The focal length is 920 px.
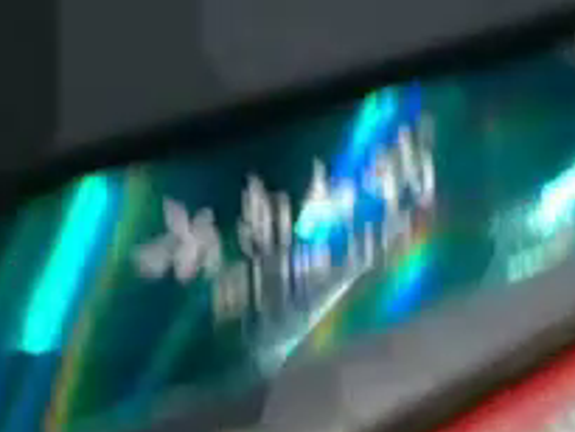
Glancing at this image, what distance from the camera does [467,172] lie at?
166 mm

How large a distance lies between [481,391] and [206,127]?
0.086 metres

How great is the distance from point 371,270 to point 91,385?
5.3 centimetres

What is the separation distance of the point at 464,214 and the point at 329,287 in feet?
0.090

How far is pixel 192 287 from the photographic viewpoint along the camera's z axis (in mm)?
155

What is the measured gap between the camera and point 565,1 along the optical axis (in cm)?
22.6

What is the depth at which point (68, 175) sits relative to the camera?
0.201 meters

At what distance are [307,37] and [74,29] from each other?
0.053 m

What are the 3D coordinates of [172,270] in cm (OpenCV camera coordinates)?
(-1.9, 0.9, 15.4)

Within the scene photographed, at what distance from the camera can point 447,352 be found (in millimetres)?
207

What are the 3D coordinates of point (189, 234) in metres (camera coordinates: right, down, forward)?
(-0.017, 0.003, 0.155)

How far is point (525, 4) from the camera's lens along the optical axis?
0.224 meters

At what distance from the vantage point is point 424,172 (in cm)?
16.5

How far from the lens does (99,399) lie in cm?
15.4

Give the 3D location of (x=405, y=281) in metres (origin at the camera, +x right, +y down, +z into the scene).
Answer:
(0.021, 0.012, 0.167)

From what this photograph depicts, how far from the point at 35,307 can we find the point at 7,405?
0.056ft

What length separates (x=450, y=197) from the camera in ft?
0.543
